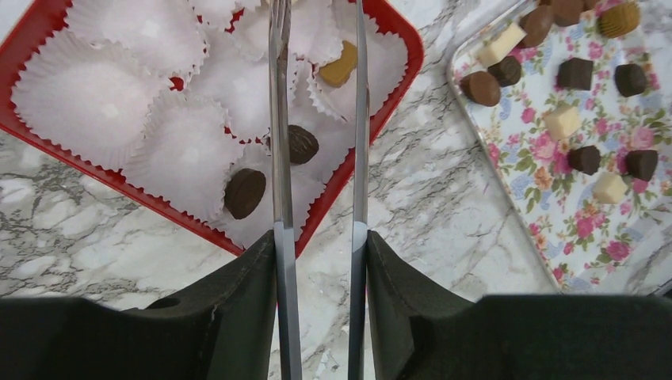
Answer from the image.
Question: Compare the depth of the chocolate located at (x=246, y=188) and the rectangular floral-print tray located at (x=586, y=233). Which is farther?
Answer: The rectangular floral-print tray is deeper.

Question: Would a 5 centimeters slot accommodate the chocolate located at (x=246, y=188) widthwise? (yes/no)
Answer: Yes

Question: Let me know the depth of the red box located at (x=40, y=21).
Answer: The depth is 17.5 centimeters.

